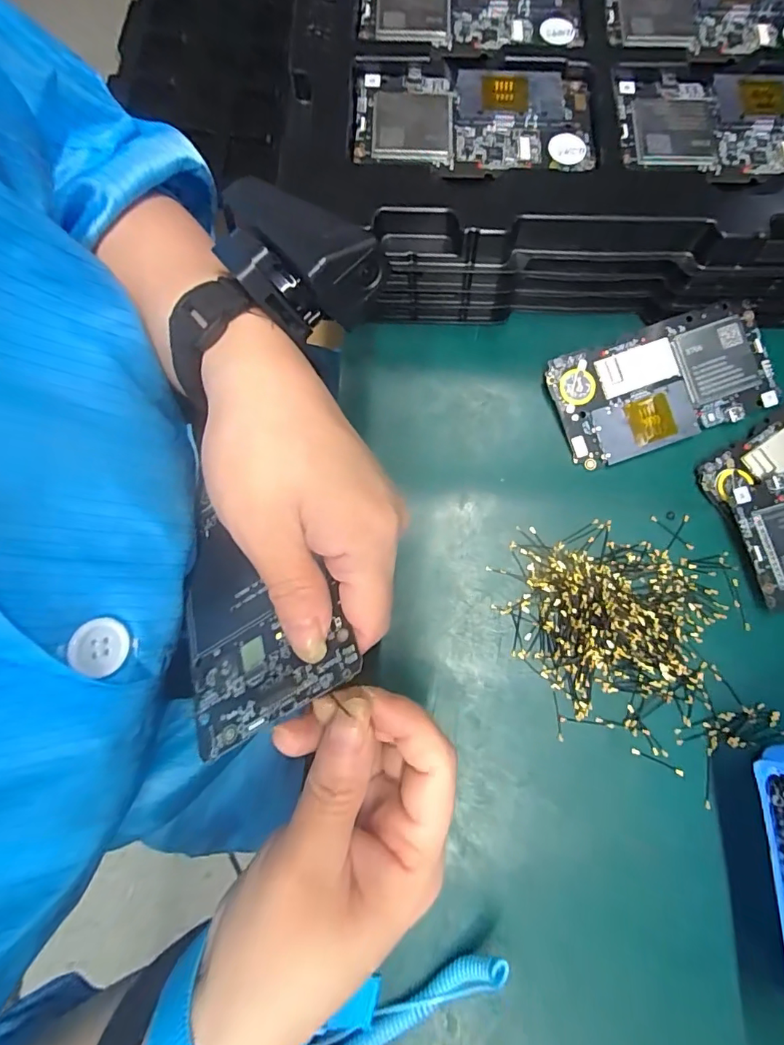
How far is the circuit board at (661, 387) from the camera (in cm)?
28.2
